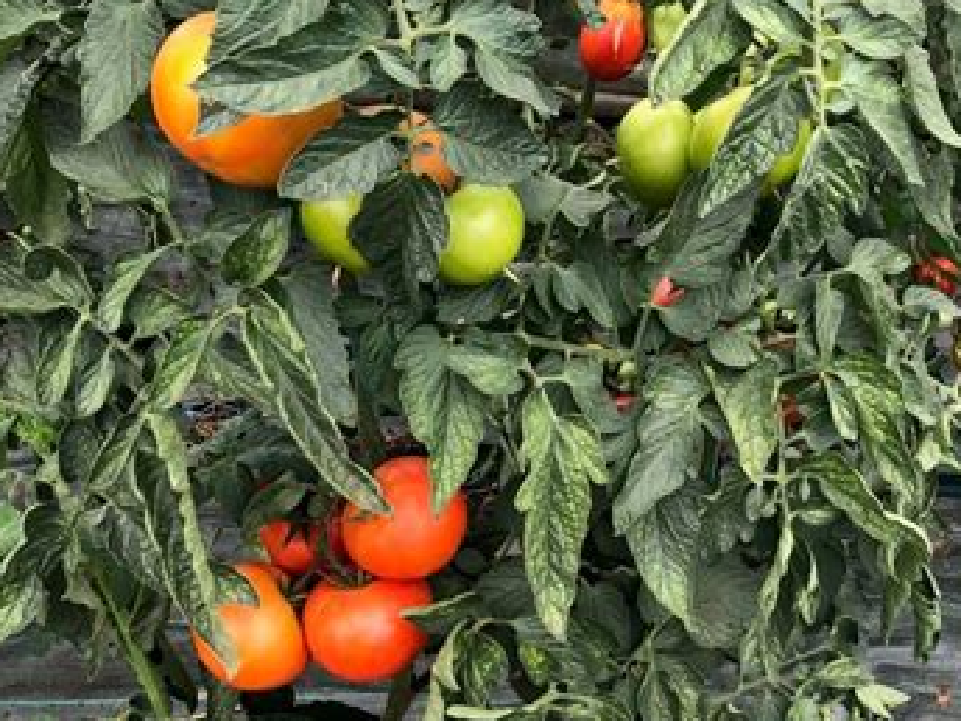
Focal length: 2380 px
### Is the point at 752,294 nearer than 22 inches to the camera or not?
No.

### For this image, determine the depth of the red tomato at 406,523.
141.2 centimeters.

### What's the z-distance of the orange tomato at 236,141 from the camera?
124.6 centimeters.

